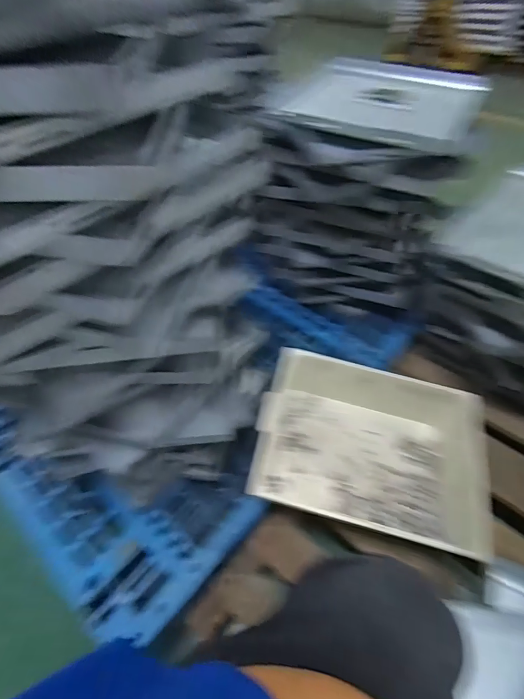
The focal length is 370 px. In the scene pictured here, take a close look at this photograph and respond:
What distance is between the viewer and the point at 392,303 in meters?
0.881

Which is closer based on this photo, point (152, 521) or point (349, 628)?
point (349, 628)

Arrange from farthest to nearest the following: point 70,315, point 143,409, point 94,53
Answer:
point 143,409
point 70,315
point 94,53

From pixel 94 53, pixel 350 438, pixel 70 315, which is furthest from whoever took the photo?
pixel 350 438

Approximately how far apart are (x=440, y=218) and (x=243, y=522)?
0.654 meters

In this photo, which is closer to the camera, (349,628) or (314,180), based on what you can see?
(349,628)

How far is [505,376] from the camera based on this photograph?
2.402ft

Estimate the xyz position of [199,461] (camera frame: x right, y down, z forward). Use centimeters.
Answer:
(-11.0, 19.6, 65.8)

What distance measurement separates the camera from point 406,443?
0.750 meters

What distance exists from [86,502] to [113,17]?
0.706 meters

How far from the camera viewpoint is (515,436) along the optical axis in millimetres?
822

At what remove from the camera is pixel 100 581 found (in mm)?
609

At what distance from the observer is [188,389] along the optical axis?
1.855ft

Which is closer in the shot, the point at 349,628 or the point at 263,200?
the point at 349,628

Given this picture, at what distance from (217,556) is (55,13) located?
0.688 m

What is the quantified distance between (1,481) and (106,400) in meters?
0.375

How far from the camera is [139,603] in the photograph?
1.911 ft

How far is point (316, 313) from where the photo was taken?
3.141 ft

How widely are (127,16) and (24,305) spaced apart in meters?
0.259

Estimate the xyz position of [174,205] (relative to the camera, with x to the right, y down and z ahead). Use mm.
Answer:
(-93, -153, 397)

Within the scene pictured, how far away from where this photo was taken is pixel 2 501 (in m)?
0.674

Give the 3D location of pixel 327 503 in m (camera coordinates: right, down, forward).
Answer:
(0.117, 0.275, 0.667)

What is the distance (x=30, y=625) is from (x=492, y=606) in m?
0.806
